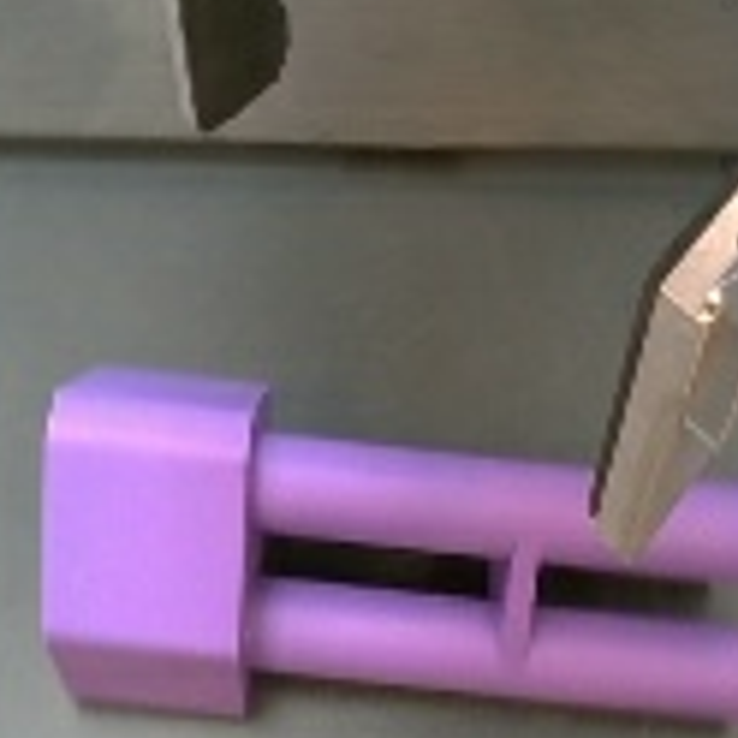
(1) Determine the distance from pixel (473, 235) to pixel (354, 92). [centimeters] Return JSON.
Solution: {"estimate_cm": 4.8}
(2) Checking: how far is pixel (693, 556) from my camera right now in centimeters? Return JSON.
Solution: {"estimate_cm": 18.8}
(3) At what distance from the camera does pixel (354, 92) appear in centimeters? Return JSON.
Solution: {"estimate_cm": 28.1}
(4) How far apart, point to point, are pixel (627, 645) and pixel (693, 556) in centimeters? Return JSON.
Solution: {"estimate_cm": 2.1}
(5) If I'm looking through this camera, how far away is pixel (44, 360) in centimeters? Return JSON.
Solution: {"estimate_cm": 25.5}
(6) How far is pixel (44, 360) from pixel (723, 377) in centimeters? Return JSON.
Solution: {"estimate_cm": 19.5}
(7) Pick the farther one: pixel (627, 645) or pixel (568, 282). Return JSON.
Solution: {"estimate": "pixel (568, 282)"}
